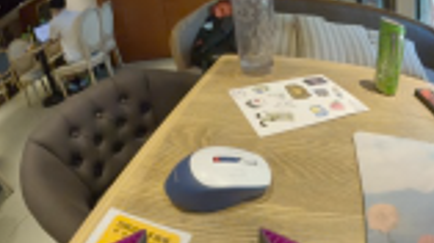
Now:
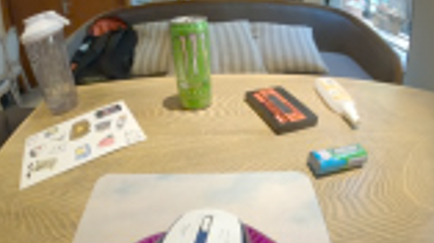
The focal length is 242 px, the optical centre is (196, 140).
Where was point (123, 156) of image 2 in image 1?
[359, 119]
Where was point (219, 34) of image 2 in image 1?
[343, 35]
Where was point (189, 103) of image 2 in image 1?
[386, 88]
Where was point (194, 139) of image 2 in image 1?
[402, 116]
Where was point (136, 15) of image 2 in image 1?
hidden
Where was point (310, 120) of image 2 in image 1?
out of view
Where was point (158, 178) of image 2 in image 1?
[397, 139]
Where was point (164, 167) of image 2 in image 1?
[395, 132]
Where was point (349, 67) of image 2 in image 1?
out of view
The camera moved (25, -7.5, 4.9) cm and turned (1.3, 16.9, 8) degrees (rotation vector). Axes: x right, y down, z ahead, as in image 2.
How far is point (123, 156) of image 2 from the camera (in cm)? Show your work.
Match in image 1: (359, 119)
Lens distortion: too large to triangulate
Estimated depth: about 32.9 cm
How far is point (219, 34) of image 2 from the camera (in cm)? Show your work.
Match in image 1: (343, 35)
Lens distortion: too large to triangulate
Estimated depth: about 115.2 cm
